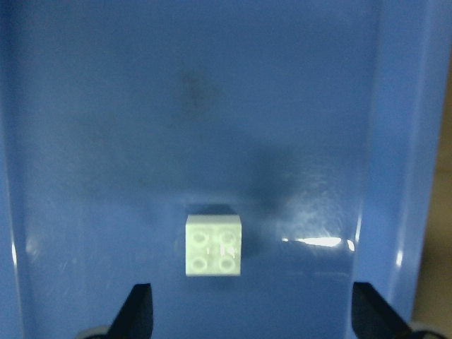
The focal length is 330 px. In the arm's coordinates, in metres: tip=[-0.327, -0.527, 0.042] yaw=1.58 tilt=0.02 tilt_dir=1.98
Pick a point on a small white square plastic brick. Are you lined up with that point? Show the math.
Small white square plastic brick: pixel (212, 236)
Spot straight below the gripper: (245, 248)
Offset right in the picture ≈ -0.021 m
Offset up in the picture ≈ 0.016 m
Picture right, in the arm's axes = (cos(yaw), sin(yaw)) = (cos(1.58), sin(1.58)) = (-0.009, 1.000)
Picture up, in the arm's axes = (-sin(yaw), cos(yaw)) = (-1.000, -0.009)
Move = offset right * picture right + offset up * picture up = -0.021 * (-0.009, 1.000) + 0.016 * (-1.000, -0.009) = (-0.016, -0.021) m
Goal = tip + move = (-0.327, -0.527) + (-0.016, -0.021) = (-0.343, -0.548) m
Length of the move = sqrt((-0.016)^2 + (-0.021)^2) = 0.026 m
Lined up (within 0.02 m)? 0.026 >= 0.02, so no
